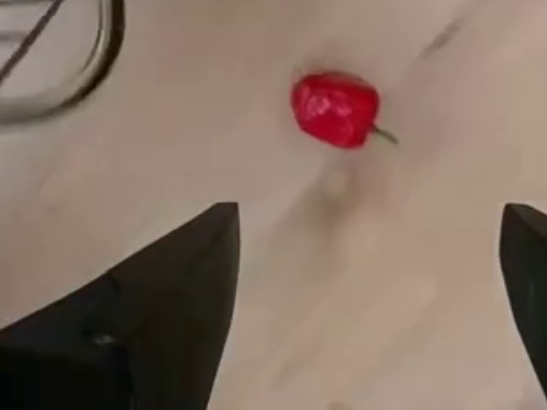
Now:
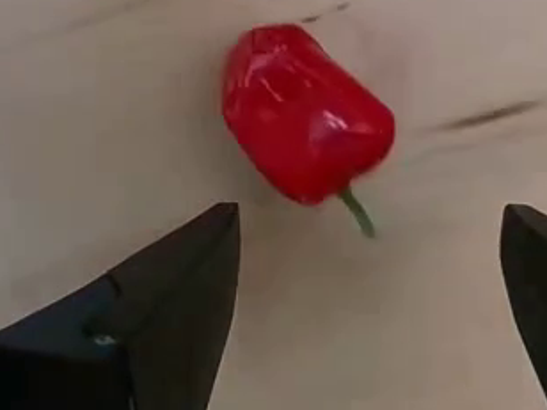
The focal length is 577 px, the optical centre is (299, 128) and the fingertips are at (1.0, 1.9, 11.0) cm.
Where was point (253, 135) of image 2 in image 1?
[309, 126]
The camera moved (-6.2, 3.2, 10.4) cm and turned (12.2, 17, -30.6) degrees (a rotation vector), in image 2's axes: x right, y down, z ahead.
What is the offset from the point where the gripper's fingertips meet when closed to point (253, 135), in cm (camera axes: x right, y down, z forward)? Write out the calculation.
In image 1: (309, 126)
Lens distortion: small
Corrected for the turn = (309, 126) rotated by (-12.2, -17, 30.6) degrees = (105, 207)
Shift in x = 105 - 253 = -148 px
Pixels from centre = 105 - 299 = -194 px
Depth = (focal length * move right - pixels from centre * move ahead) / shift = (577 * (-6.2) - (-194) * 10.4) / (-148) = (-3577.4 - (-2017.6)) / (-148) = -1559.8 / (-148) = 10.5 cm
Right of the camera = (x - centre x) * depth / focal length = (253 - 299) * 10.5 / 577 = -0.8 cm
Down from the camera = (y - centre y) * depth / focal length = (135 - 128) * 10.5 / 577 = 0.1 cm
From the fingertips = (right, down, depth) - fingertips = (-0.8, 0.1, 10.5) - (1.0, 1.9, 11.0) = (-1.8, -1.8, -0.5) cm
Would the fingertips close on that exact spot? no
